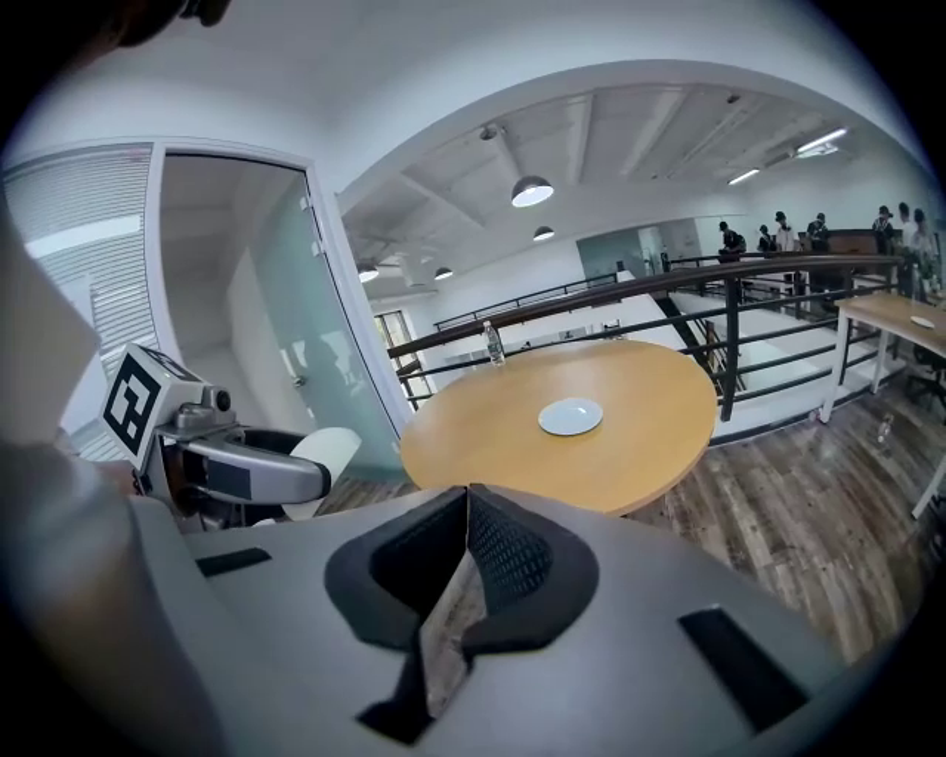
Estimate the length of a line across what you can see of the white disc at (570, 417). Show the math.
Physical span ≈ 15.3 cm
Opposite edges: (538, 417), (602, 417)
Apparent span = 602 - 538 = 64 px
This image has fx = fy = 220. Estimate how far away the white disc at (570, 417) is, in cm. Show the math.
Depth = focal length × physical span / apparent span = 220 × 15.3 / 64 = 52.6 cm
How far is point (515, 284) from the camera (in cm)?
652.3
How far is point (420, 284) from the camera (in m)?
5.057
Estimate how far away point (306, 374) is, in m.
1.501
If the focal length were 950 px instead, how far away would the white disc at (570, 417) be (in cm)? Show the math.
Depth = focal length × physical span / apparent span = 950 × 15.3 / 64 = 227.1 cm
